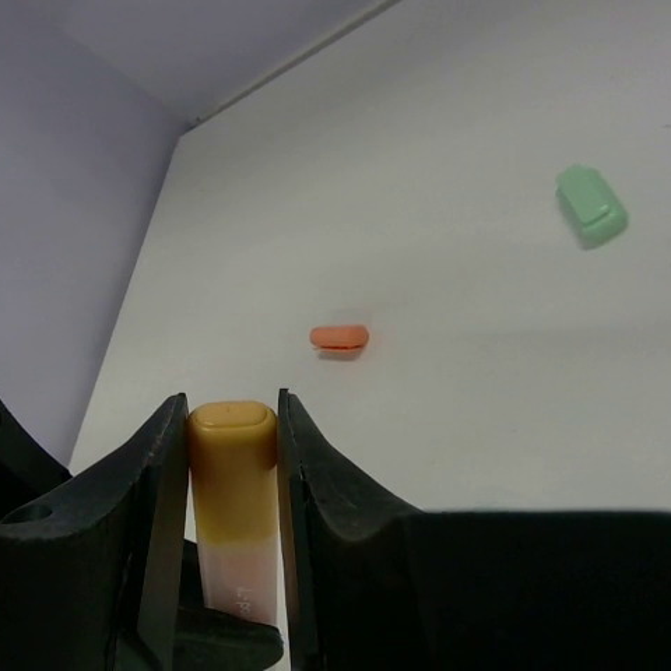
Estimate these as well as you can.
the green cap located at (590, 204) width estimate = 2.8 centimeters.
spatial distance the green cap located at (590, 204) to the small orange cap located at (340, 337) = 17.2 centimeters.
